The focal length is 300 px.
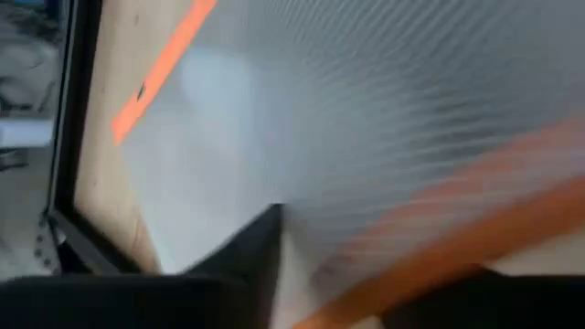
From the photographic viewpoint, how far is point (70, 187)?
1.088 ft

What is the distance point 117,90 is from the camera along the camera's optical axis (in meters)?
0.278

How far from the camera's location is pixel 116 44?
10.74 inches

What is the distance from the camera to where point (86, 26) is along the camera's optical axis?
0.279 metres

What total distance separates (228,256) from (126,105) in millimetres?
261

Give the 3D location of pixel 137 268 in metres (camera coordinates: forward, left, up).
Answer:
(0.290, 0.155, -0.100)

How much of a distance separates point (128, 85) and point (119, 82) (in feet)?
0.049

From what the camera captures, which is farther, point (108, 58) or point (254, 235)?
point (108, 58)

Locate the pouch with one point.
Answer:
(366, 119)

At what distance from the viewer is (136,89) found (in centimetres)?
26.3

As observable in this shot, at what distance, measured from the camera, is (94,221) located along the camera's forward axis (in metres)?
0.319

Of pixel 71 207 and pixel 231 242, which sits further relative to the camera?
pixel 71 207

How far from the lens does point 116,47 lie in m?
0.273

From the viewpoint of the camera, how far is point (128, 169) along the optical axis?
0.264 m

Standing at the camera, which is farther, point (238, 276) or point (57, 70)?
point (57, 70)

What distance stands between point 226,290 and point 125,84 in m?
0.287

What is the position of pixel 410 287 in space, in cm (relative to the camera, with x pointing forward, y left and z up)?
(6.8, -2.7, -2.8)

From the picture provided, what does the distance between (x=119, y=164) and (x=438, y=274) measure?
305 mm
